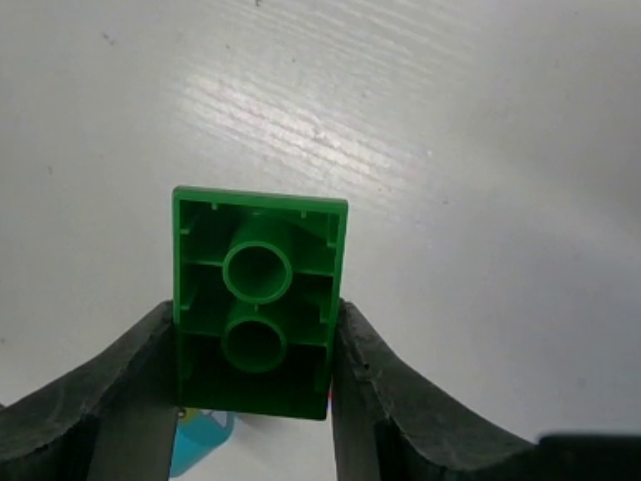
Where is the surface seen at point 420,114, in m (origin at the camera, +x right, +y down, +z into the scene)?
(0.038, -0.048, 0.251)

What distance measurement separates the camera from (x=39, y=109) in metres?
0.314

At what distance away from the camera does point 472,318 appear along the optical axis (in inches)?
10.56

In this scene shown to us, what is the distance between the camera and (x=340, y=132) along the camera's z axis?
10.41 inches

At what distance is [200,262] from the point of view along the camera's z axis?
4.82 inches

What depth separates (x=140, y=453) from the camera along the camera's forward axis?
0.328 ft

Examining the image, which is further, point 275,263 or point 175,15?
point 175,15

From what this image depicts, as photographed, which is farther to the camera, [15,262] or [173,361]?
[15,262]

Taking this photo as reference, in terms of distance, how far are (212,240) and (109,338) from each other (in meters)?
0.240

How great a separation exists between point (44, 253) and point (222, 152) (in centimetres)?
12.7

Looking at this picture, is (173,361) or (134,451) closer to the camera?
(134,451)

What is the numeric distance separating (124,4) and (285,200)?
0.659 ft

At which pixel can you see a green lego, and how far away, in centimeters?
[258,280], 12.4 centimeters

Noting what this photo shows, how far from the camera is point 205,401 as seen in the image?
13.4 centimetres

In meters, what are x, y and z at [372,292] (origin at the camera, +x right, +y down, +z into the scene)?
(0.022, 0.022, 0.281)

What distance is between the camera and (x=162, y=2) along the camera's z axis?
27.5cm

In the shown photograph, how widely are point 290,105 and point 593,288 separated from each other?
13.7cm

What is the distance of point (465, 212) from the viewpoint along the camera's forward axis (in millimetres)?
257
